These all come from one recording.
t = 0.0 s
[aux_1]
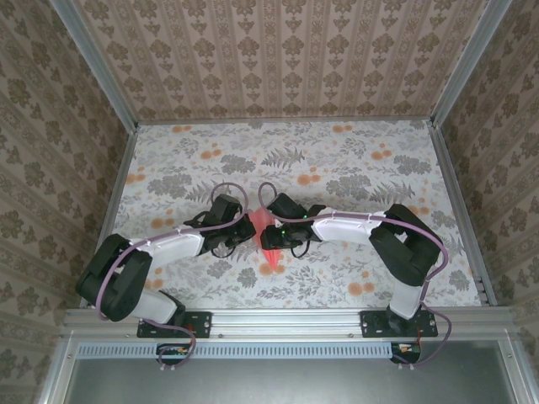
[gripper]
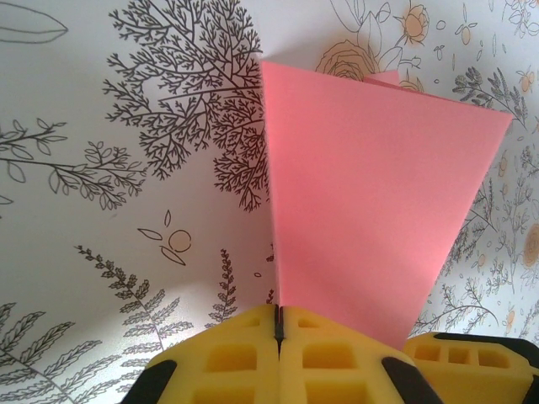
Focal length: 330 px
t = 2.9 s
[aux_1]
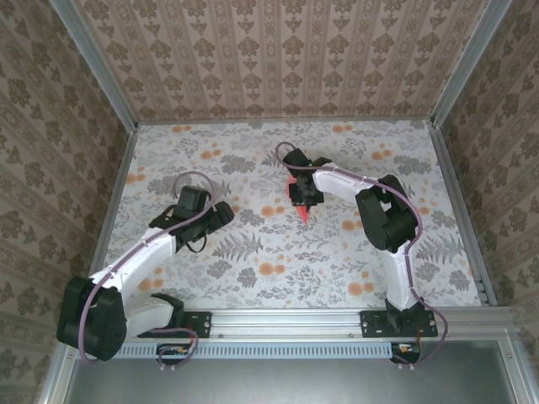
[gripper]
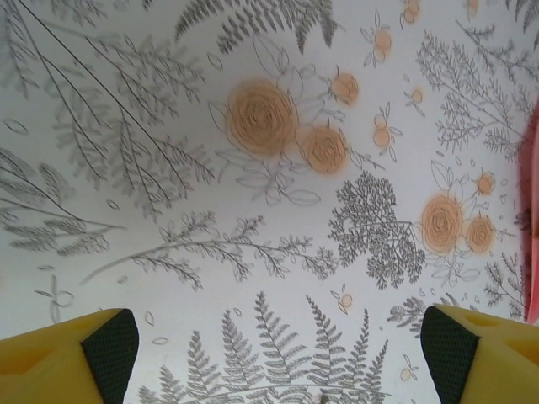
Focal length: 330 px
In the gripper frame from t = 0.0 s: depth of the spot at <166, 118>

about 9.6cm

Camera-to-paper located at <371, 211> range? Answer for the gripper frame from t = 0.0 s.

about 12.2cm

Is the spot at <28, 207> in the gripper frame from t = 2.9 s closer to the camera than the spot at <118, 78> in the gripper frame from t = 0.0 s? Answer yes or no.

no

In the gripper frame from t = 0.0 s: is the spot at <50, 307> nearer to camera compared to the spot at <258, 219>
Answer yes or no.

yes

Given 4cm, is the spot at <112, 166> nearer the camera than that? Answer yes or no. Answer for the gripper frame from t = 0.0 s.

no

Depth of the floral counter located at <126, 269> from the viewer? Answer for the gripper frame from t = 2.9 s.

about 14.8cm

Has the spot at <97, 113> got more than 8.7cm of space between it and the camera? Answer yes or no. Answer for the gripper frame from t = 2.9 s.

yes

